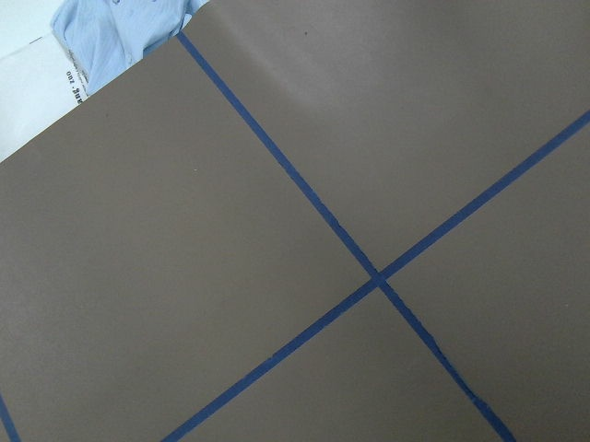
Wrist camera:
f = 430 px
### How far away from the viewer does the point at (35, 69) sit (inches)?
Somewhere near 27.1 in.

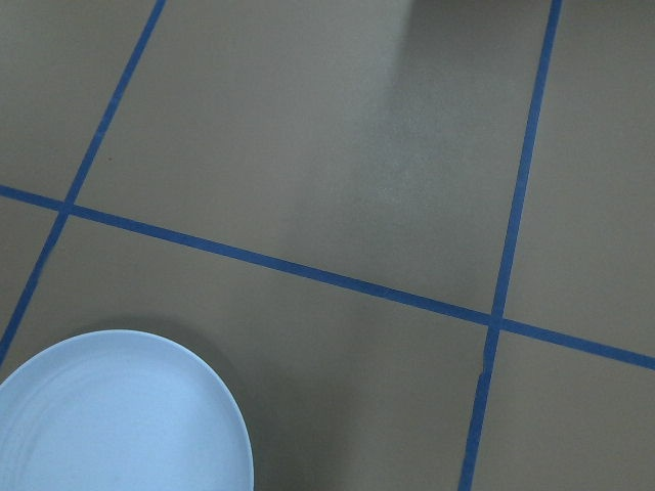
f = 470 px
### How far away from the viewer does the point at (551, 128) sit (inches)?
Somewhere near 17.9 in.

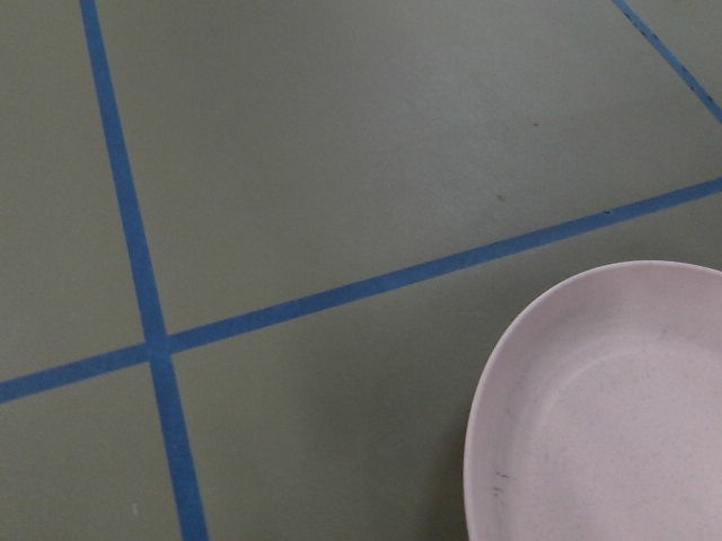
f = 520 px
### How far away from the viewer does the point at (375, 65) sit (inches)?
Somewhere near 14.1 in.

